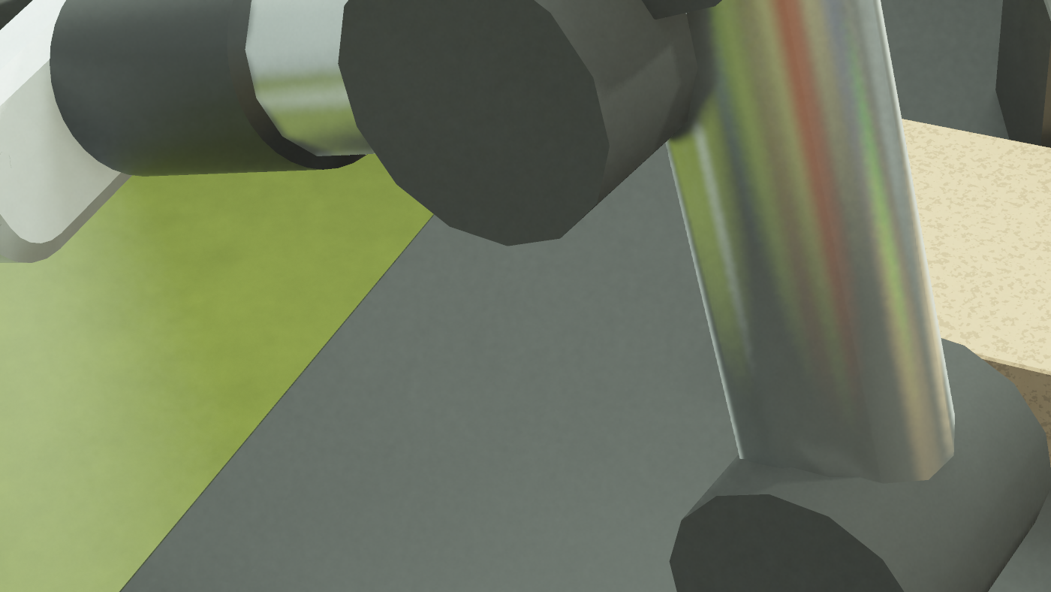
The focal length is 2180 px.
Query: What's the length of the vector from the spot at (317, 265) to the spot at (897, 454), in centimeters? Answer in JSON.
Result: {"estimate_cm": 155.9}
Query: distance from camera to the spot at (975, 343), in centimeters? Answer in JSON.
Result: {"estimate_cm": 65.8}
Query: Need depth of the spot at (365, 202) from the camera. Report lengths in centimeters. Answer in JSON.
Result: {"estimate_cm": 206.6}
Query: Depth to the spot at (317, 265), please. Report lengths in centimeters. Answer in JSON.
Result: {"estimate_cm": 198.4}
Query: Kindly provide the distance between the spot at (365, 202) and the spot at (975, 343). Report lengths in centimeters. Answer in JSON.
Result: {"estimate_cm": 144.1}
